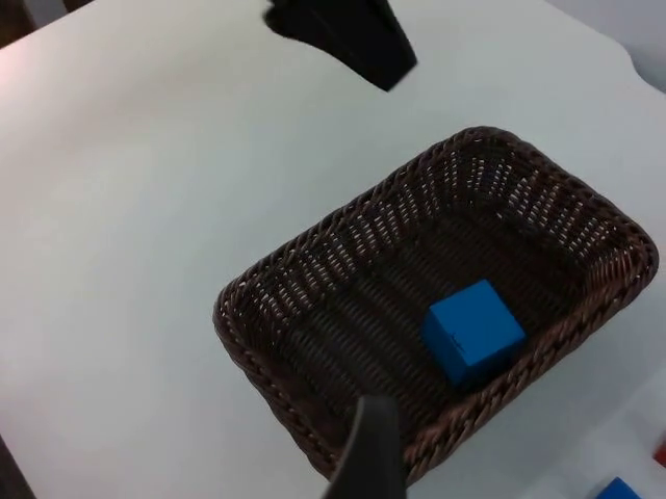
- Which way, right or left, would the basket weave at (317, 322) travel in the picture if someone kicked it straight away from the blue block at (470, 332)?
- Left.
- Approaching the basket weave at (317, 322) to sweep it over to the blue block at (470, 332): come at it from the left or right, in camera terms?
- Left.
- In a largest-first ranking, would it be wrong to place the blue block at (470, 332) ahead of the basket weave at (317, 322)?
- Yes.
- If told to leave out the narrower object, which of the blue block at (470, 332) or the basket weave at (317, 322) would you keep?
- The basket weave.
